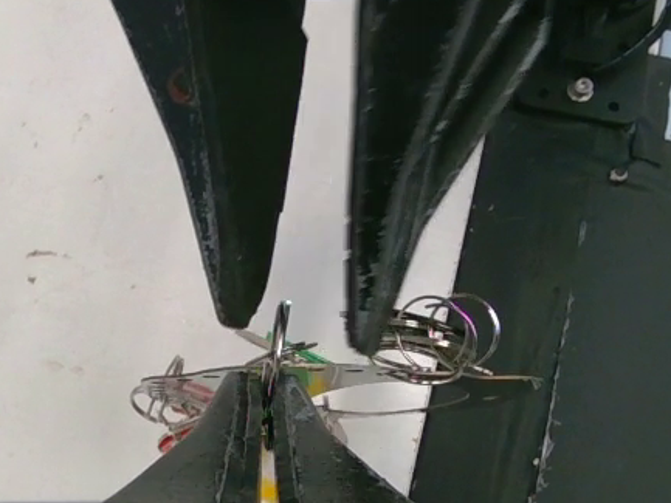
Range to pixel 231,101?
approx. 12.1 centimetres

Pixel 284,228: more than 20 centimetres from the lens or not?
yes

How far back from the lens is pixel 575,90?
approx. 40.2 centimetres

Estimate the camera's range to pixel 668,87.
approx. 41.2 centimetres

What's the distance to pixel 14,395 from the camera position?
approx. 35.1 centimetres

